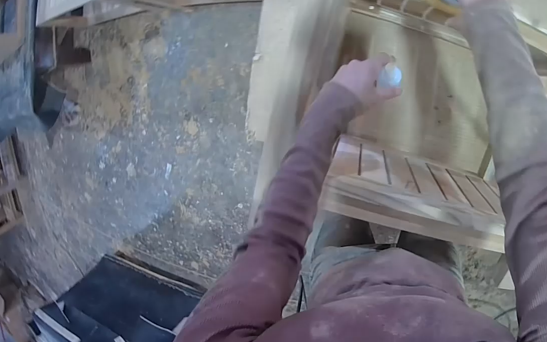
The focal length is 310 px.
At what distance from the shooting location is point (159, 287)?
1562 millimetres

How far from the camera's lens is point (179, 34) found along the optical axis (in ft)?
4.084

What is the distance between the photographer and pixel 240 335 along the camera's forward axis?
21.5 centimetres

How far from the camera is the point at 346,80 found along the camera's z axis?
1.189ft

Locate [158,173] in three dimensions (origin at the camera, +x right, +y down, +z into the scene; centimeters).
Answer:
(-58.7, 2.1, 150.5)

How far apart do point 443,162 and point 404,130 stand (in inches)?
4.91

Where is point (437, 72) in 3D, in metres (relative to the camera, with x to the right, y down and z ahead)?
(0.371, -0.225, 0.611)

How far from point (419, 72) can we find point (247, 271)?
0.577m

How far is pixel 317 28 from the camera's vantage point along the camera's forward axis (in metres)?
0.385

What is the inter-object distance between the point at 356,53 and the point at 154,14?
106.7 centimetres

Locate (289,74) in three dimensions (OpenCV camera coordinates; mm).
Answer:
(19, -132, 410)

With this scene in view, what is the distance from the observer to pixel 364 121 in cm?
69.7

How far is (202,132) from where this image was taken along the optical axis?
1.362 m

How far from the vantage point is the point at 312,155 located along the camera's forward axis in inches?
14.26

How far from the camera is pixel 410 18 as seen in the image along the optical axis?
56.0 cm

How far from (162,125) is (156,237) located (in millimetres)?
652
